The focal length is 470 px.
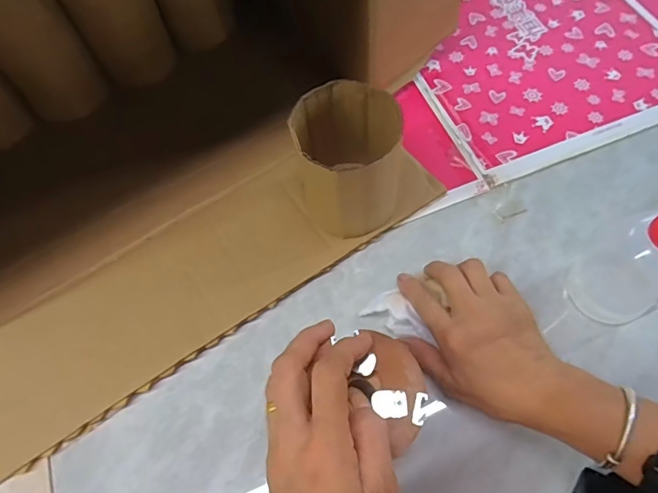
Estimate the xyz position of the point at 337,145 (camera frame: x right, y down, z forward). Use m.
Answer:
(0.008, -0.092, 0.423)

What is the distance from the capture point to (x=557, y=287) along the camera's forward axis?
39.6cm

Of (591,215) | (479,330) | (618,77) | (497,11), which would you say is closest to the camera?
(479,330)

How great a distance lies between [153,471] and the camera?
0.359 m

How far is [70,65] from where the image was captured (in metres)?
0.469

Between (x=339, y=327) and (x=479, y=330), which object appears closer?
(x=479, y=330)

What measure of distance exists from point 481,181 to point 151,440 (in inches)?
14.50

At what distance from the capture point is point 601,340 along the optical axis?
14.78 inches

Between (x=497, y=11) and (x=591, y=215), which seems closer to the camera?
(x=591, y=215)

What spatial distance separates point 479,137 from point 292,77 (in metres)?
0.217

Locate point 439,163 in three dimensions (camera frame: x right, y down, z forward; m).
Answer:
(0.111, -0.083, 0.463)

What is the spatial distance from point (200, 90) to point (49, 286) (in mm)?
261

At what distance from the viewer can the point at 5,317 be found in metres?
0.415

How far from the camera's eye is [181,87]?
53.3 centimetres

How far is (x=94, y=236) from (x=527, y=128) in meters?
0.445

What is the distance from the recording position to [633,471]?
271 mm

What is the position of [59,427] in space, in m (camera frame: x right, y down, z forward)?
(-0.214, 0.144, 0.375)

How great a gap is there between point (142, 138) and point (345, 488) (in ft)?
1.408

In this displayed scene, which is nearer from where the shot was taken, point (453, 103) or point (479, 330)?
point (479, 330)

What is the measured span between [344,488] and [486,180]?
0.323 meters

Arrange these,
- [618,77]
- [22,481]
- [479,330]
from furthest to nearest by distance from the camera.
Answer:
[618,77]
[22,481]
[479,330]

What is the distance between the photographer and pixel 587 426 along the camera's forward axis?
285mm

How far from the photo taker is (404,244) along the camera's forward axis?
0.428 meters
